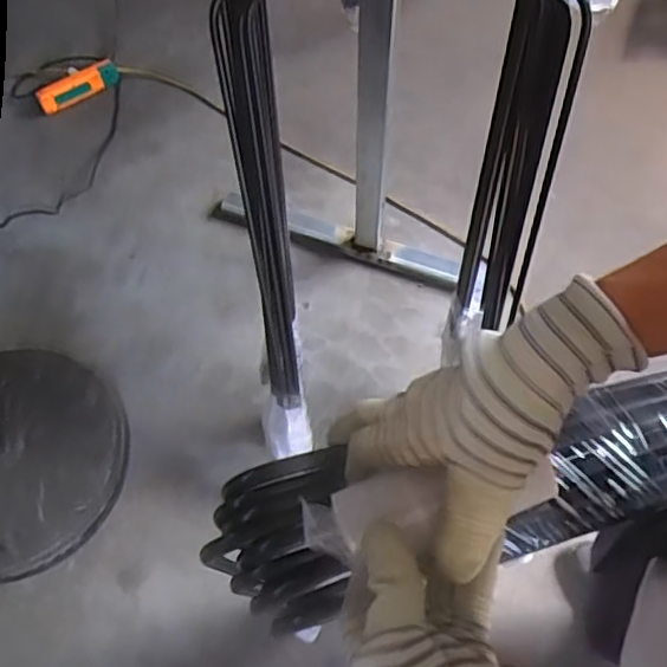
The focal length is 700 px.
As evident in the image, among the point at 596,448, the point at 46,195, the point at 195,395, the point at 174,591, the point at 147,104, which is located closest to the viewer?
the point at 596,448

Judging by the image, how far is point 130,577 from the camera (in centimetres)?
113.6

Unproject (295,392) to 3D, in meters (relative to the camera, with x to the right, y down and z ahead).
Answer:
(-0.056, 0.085, 1.023)

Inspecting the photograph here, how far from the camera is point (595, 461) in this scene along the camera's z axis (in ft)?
1.259

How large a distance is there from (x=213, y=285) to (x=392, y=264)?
1.180 ft

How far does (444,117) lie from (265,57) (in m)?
0.839

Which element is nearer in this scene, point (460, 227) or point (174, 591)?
point (174, 591)

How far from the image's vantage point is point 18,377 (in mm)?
1257

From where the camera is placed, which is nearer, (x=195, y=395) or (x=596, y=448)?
(x=596, y=448)

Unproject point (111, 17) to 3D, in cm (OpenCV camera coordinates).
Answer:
(-52.6, -75.0, 166.0)

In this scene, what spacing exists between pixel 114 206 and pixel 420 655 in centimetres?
138.0

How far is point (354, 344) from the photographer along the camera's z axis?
1351 millimetres

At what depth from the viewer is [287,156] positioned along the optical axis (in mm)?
1540

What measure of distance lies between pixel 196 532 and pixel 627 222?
43.71 inches

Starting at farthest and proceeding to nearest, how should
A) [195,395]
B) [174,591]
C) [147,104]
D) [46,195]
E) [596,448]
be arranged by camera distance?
[147,104]
[46,195]
[195,395]
[174,591]
[596,448]

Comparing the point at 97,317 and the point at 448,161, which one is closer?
the point at 97,317

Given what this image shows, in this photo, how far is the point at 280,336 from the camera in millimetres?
953

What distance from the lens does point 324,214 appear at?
1468 millimetres

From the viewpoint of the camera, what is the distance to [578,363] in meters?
0.286

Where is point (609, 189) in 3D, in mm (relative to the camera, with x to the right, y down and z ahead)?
(613, -319, 1554)

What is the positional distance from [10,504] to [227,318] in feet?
1.621

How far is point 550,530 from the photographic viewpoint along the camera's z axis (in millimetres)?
379

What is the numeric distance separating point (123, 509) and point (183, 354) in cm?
30.4
